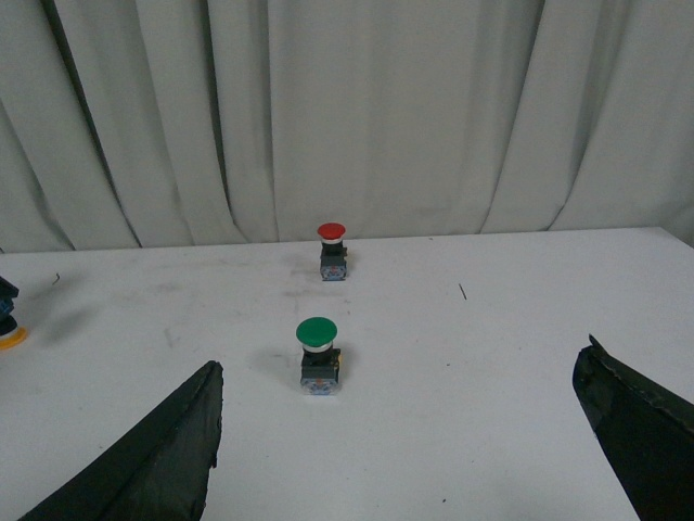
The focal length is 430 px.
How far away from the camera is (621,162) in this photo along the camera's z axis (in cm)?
64.3

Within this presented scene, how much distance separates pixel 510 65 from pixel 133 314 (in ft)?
1.95

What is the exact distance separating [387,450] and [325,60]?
45.4cm

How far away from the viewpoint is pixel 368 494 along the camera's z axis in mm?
345

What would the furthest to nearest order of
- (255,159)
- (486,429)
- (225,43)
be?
(255,159)
(225,43)
(486,429)

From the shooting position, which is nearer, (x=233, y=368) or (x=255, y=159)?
(x=233, y=368)

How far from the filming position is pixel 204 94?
0.56 m

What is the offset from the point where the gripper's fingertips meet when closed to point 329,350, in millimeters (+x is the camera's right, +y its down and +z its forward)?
(-25, 57, 306)

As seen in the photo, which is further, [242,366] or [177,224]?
[177,224]

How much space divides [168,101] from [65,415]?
39.0cm

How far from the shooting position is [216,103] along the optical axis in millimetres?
584

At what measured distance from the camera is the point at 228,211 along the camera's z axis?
662mm

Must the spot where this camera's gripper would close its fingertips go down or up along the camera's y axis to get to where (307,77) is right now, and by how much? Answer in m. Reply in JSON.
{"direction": "up", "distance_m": 0.262}

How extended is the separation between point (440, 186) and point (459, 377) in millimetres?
316

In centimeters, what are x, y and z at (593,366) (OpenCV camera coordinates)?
(5.4, 2.2, 9.5)

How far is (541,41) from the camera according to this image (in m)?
0.54

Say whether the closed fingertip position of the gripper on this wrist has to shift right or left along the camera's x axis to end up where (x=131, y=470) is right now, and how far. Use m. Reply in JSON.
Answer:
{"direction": "left", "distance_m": 0.042}

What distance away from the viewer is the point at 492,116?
0.61 m

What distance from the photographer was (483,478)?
0.35 meters

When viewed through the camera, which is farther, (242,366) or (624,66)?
(624,66)

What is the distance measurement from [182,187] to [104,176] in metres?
0.12

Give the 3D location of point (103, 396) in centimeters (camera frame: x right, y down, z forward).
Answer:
(-25.2, 13.5, 44.2)

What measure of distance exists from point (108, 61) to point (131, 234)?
0.872ft

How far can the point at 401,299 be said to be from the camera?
0.57 metres

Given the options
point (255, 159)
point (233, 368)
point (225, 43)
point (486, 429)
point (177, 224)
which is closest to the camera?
point (486, 429)

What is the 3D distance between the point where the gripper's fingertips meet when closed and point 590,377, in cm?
4.7

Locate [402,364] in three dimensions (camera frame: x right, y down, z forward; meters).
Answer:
(0.060, 0.107, 0.469)
